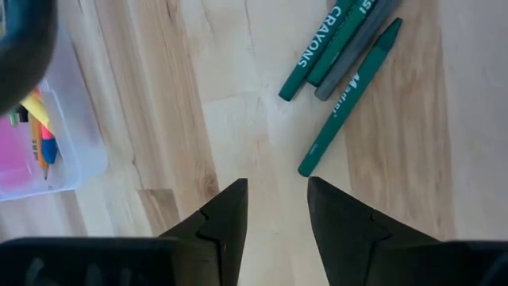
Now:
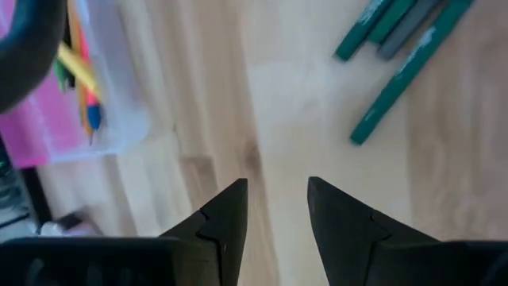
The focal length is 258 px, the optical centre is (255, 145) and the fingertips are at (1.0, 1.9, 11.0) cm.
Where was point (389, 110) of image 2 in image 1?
[331, 144]
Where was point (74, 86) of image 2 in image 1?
[27, 119]
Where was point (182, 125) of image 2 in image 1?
[142, 157]
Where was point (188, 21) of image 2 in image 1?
[144, 56]
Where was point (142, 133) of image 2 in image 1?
[101, 167]
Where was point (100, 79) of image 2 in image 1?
[54, 114]
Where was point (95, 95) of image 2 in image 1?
[49, 129]
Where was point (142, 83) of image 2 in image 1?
[99, 117]
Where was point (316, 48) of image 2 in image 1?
[263, 86]
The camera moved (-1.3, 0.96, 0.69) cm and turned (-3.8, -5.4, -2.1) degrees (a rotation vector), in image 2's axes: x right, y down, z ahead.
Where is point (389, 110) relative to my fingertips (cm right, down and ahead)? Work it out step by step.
Same point in image 1: (331, 144)
Lens distortion: small
Without the rotation = (331, 144) rotated by (3.8, 5.4, 2.1) degrees = (359, 130)
Parallax in x = 359 - 389 = -30 px
Pixels from centre = 359 - 255 = 104 px
Depth = (focal length × move right - pixels from centre × move ahead) / parallax = (258 × (-1.3) - 104 × 0.69) / (-30) = (-335.4 - 71.76) / (-30) = -407.16 / (-30) = 13.6 cm
Right of the camera = (x - centre x) × depth / focal length = (389 - 255) × 13.6 / 258 = 7.1 cm
Down from the camera = (y - centre y) × depth / focal length = (110 - 145) × 13.6 / 258 = -1.8 cm
Offset = (right, down, depth) - fingertips = (7.1, -1.8, 13.6) - (1.0, 1.9, 11.0) = (6.1, -3.7, 2.6) cm
Between the fingers? no
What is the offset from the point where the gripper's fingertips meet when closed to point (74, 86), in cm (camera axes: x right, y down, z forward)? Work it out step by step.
Same point in image 1: (27, 119)
Lens distortion: small
Without the rotation = (27, 119) rotated by (3.8, 5.4, 2.1) degrees = (67, 97)
Parallax in y = 97 - 86 = 11 px
Pixels from centre = 97 - 145 = -48 px
Depth = (focal length × move down - pixels from centre × move ahead) / parallax = (258 × 0.96 - (-48) × 0.69) / 11 = (247.68 - (-33.12)) / 11 = 280.8 / 11 = 25.5 cm
Right of the camera ≈ -18.2 cm
Down from the camera ≈ -6.0 cm
Offset = (right, down, depth) - fingertips = (-18.2, -6.0, 25.5) - (1.0, 1.9, 11.0) = (-19.2, -7.9, 14.5) cm
Between the fingers? no
